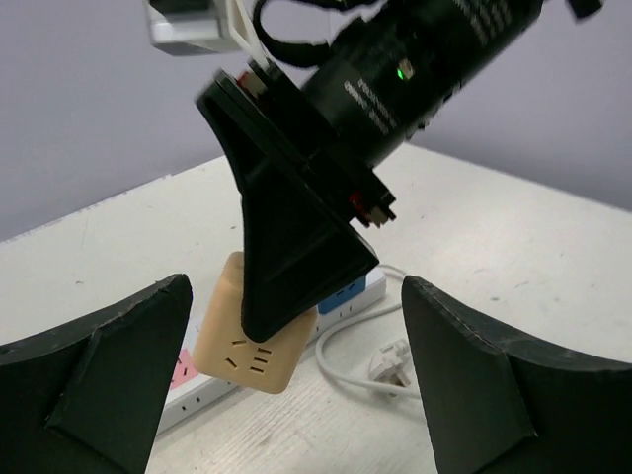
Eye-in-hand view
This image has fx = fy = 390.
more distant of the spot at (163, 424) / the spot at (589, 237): the spot at (589, 237)
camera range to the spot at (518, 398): 6.5 cm
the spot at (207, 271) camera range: 48.4 cm
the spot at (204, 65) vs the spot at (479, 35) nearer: the spot at (479, 35)
